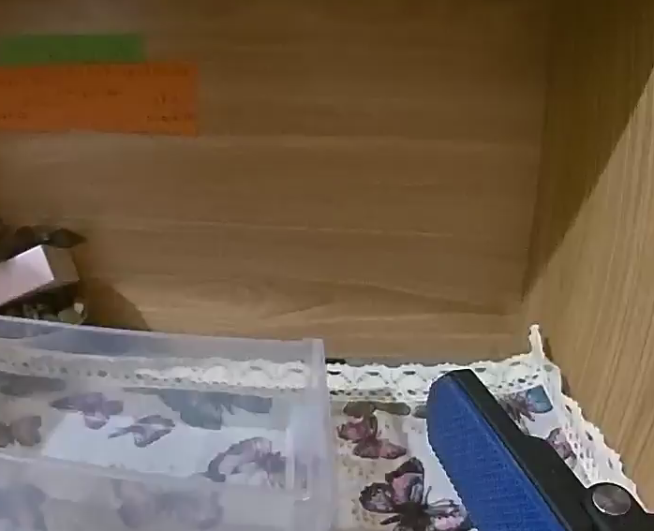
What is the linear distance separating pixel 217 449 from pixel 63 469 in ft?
0.51

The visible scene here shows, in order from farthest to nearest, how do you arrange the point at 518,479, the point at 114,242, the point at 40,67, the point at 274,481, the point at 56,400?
the point at 114,242 > the point at 40,67 > the point at 56,400 > the point at 274,481 > the point at 518,479

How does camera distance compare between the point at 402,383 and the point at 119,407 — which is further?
the point at 402,383

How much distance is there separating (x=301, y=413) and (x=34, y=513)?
0.23 m

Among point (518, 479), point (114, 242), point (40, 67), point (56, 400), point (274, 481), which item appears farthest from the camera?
point (114, 242)

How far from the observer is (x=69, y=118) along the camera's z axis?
1.537ft

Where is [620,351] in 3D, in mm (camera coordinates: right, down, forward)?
(207, 61, 363)

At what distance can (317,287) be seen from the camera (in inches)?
21.15

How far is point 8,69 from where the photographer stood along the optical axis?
44.7cm

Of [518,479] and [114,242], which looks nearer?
[518,479]

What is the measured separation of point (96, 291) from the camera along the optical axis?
523mm

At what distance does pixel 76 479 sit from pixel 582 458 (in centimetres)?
34.0

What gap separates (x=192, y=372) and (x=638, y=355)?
1.137ft

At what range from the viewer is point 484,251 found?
536 millimetres

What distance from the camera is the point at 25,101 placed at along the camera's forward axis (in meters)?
0.46

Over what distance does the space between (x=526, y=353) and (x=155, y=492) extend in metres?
0.38

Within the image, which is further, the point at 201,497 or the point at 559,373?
the point at 559,373

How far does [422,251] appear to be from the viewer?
532 millimetres

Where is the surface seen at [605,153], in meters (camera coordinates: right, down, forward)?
(0.212, -0.076, 0.391)

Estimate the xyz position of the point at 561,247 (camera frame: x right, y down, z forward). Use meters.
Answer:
(0.202, -0.011, 0.466)

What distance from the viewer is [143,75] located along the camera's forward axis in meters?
0.46

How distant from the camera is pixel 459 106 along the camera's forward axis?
0.49 meters

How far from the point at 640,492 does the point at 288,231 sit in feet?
1.19
